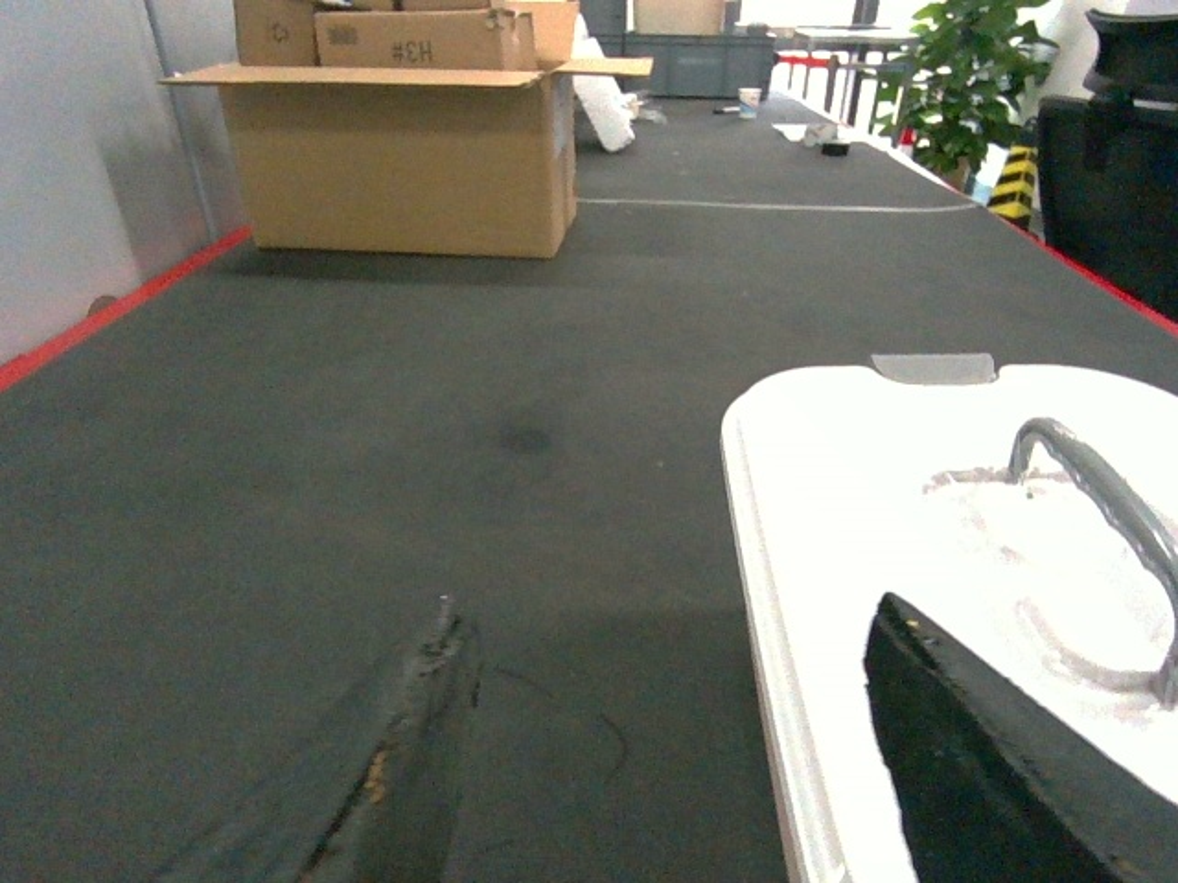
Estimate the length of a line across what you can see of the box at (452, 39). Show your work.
Physical span ≈ 30.0 cm
Edges: (317, 39), (532, 39)
Span in the image = 532 - 317 = 215 px
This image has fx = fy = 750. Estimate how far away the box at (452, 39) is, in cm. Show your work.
Depth = focal length * physical span / span in the image = 750 * 30.0 / 215 = 104.7 cm
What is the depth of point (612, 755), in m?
0.387
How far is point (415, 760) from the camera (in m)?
0.077
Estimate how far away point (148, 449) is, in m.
0.648
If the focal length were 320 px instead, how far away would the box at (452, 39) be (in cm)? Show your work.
Depth = focal length * physical span / span in the image = 320 * 30.0 / 215 = 44.7 cm
